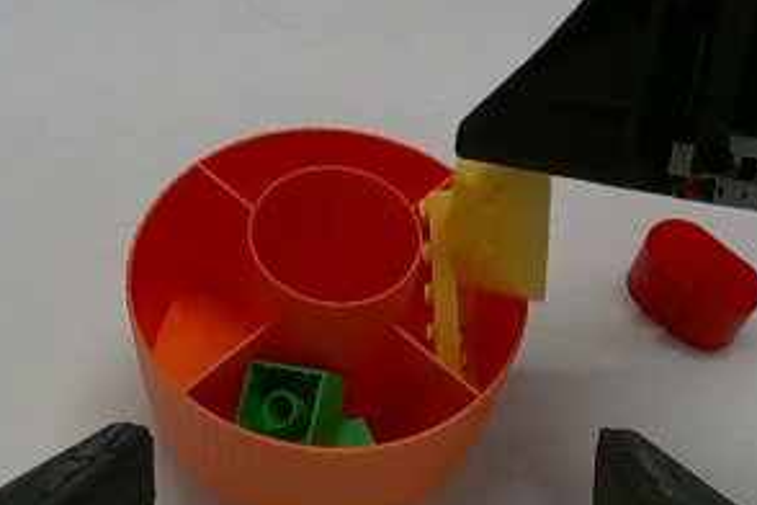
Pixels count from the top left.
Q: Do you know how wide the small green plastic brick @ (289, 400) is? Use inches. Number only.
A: 1.0
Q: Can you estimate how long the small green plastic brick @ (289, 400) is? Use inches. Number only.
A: 1.5
